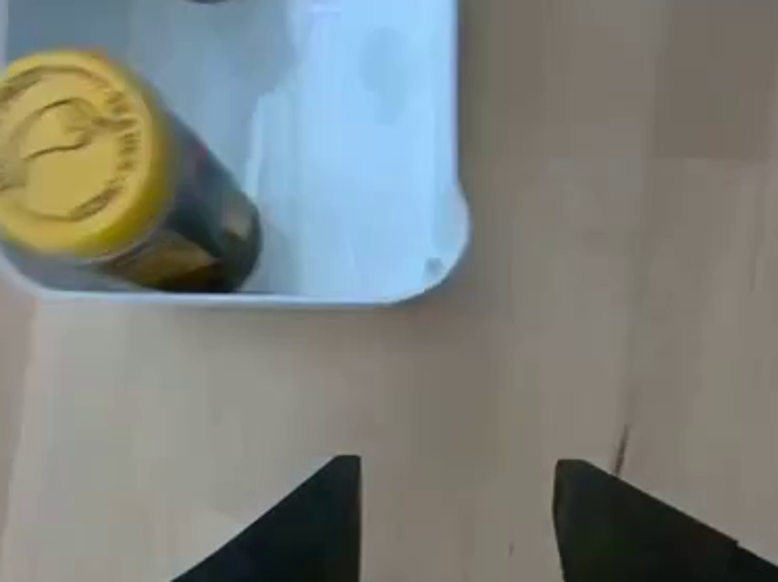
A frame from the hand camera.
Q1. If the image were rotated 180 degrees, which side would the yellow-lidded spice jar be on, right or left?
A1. right

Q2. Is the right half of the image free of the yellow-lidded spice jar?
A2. yes

